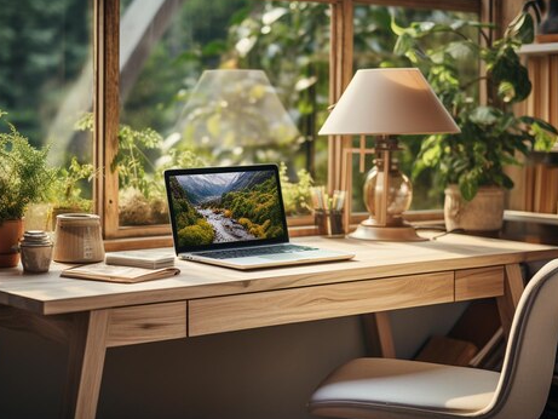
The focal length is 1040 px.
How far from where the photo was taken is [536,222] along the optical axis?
3996mm

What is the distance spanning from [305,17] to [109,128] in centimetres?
97

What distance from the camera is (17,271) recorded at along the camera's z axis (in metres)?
2.79

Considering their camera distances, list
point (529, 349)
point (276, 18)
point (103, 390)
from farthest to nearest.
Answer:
point (276, 18)
point (103, 390)
point (529, 349)

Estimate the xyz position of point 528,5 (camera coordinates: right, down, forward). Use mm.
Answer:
(932, -763, 3922)

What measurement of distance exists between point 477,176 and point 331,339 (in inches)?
31.2

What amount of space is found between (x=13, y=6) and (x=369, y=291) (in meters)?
1.38

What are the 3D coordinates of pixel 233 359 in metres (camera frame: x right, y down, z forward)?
(-0.15, 0.50, 3.50)

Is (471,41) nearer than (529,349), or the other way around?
(529,349)

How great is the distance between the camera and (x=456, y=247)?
11.3 ft

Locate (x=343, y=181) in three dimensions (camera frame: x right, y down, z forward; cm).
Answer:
(24, -11, 387)

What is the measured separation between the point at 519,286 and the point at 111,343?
1488 mm

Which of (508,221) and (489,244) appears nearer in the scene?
(489,244)

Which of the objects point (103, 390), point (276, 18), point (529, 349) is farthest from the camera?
point (276, 18)

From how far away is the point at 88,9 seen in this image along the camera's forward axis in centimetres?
331

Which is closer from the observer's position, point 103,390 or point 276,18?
point 103,390

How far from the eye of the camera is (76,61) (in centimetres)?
330

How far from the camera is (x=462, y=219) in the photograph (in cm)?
392

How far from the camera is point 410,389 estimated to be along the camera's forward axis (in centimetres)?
280

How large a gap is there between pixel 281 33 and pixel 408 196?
0.79 metres

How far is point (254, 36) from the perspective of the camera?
3.74 m

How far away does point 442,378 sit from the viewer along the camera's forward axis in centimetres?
292

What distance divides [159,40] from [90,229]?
0.85m
